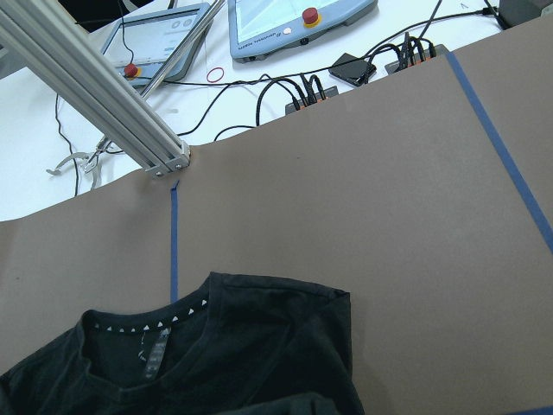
The distance from the camera to the aluminium post at <104, 104> is 465 millimeters.
From the lens, the spot at pixel <279, 258> is about 458 millimeters away.
Out of the spot at pixel <146, 326> and the spot at pixel <35, 235>, closest to the camera is the spot at pixel <146, 326>.
In this image, the depth of the spot at pixel <396, 181> is roughly 448 millimeters.
Of the spot at pixel <394, 84> and the spot at pixel <312, 60>, the camera is farther from the spot at pixel <312, 60>.
The spot at pixel <35, 235> lies at a distance from the aluminium post at <104, 104> of about 296 millimeters.
From the lens, the spot at pixel <471, 198> is about 408 millimeters away.
